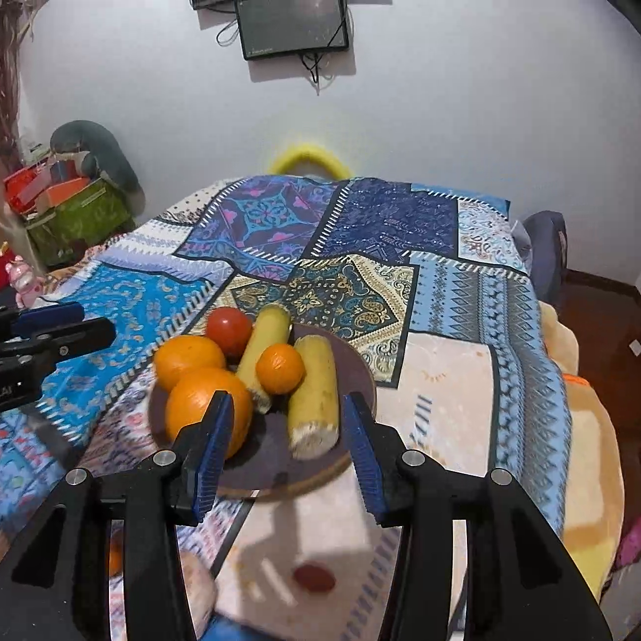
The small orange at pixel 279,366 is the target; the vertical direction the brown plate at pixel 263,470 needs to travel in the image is up.
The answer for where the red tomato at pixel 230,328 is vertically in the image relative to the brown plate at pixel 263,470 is up.
